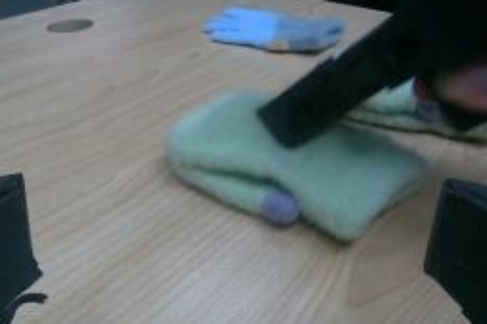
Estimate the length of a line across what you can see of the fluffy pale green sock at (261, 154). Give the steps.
Real span: about 10.9 cm
Endpoints: (176, 123), (394, 203)
Span in the image = sqrt((394 - 176)^2 + (203 - 123)^2) = 232 px
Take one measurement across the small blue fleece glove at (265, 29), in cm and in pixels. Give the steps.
Real span: about 12.5 cm
Endpoints: (210, 22), (339, 39)
Span in the image = sqrt((339 - 210)^2 + (39 - 22)^2) = 130 px
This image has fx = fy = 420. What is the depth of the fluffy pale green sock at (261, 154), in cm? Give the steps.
Distance from the camera = focal length * real span / span in the image = 420 * 10.9 / 232 = 19.7 cm
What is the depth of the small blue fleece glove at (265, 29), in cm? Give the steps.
Distance from the camera = focal length * real span / span in the image = 420 * 12.5 / 130 = 40.4 cm
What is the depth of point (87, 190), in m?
0.211
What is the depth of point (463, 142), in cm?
23.8
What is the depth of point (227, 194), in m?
0.196
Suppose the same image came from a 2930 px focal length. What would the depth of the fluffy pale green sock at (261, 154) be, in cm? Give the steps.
Distance from the camera = focal length * real span / span in the image = 2930 * 10.9 / 232 = 137.7 cm
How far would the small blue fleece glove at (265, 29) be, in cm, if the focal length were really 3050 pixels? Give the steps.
Distance from the camera = focal length * real span / span in the image = 3050 * 12.5 / 130 = 293.3 cm
